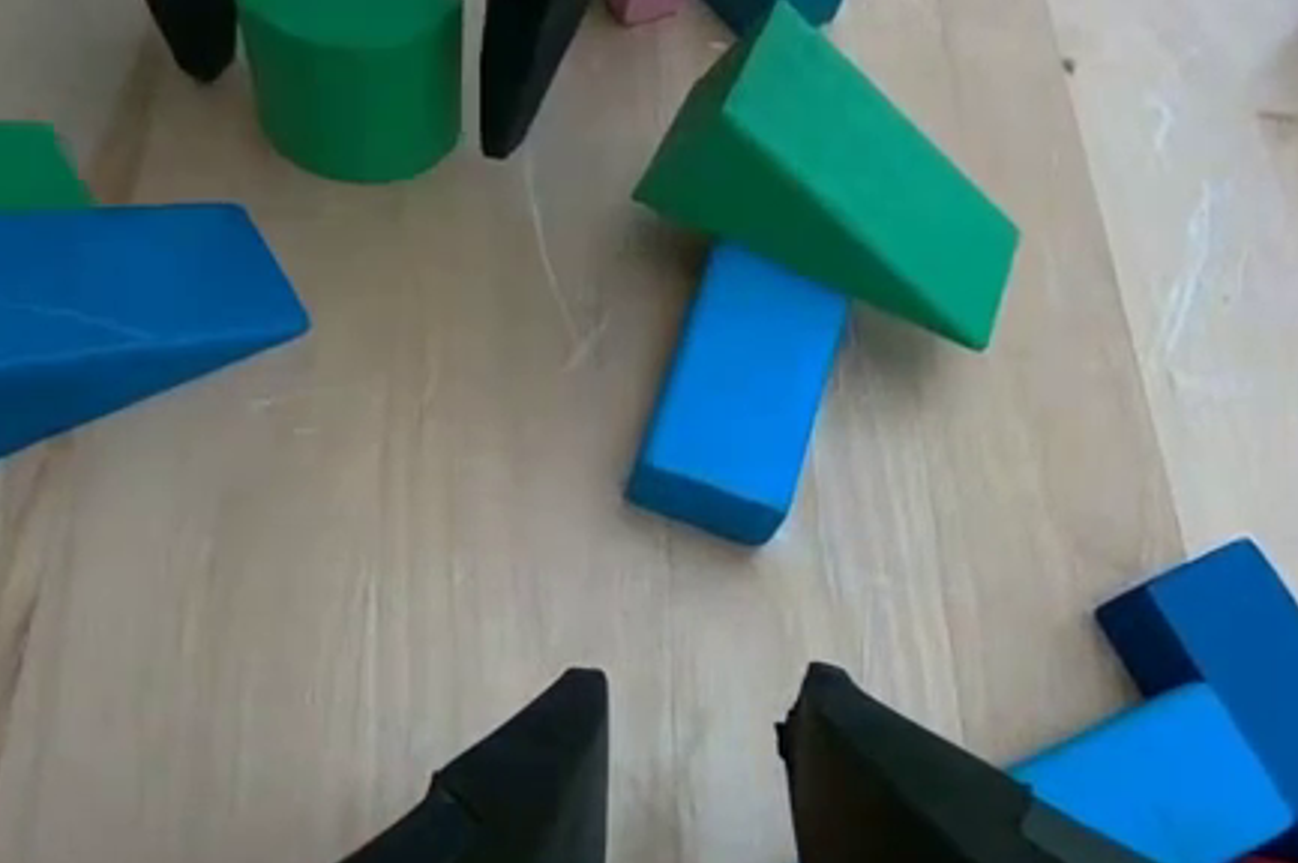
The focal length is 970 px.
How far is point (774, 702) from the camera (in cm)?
15.0
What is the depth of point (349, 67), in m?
0.153
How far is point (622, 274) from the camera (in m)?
0.176
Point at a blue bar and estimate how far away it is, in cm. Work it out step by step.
Position in the image: (738, 391)
Edges: (698, 527), (784, 271)
Size in pixels = sqrt((784 - 698)**2 + (527 - 271)**2) = 270 px
True size ~ 4.6 cm
Depth = focal length * true size / size in pixels = 970 * 4.6 / 270 = 16.5 cm
